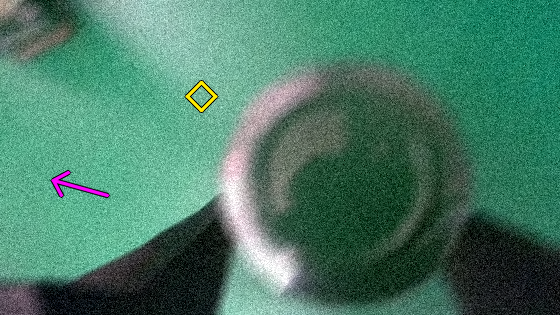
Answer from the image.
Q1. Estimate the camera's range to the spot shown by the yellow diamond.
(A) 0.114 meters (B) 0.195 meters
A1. B

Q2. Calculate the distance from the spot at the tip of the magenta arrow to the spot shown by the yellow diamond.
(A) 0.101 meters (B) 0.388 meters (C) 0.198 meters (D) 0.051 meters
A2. A

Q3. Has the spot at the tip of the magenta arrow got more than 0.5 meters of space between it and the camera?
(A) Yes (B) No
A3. B

